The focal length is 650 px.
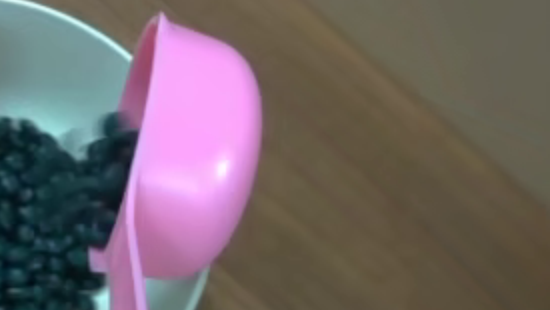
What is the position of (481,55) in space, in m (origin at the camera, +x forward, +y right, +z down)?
(0.484, 0.138, -0.068)

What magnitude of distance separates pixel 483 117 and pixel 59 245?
0.356m

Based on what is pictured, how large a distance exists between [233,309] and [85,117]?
0.142 metres

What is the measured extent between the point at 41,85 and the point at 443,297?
0.299 metres

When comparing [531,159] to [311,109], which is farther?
[531,159]

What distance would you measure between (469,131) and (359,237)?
15.1cm

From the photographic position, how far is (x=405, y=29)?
49.5 cm

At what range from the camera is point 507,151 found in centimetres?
53.0

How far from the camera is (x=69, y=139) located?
0.297m

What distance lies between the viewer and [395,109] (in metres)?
0.508

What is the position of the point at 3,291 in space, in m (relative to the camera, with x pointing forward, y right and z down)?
(0.248, -0.111, 0.055)

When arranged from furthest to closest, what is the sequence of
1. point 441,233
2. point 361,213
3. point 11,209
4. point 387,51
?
point 387,51, point 441,233, point 361,213, point 11,209

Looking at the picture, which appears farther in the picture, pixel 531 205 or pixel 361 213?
pixel 531 205

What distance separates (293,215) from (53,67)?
191 mm

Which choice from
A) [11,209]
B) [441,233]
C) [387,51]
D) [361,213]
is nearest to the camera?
[11,209]

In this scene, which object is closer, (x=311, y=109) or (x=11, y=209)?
(x=11, y=209)

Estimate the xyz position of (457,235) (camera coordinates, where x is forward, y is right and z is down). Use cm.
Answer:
(48.3, 12.5, 5.7)

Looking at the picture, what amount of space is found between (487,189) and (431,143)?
55 mm

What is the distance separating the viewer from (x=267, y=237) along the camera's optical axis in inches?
15.59

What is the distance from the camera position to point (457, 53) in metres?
0.491

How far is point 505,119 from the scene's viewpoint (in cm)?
51.2

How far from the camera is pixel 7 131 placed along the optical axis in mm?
285

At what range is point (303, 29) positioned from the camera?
1.630 ft
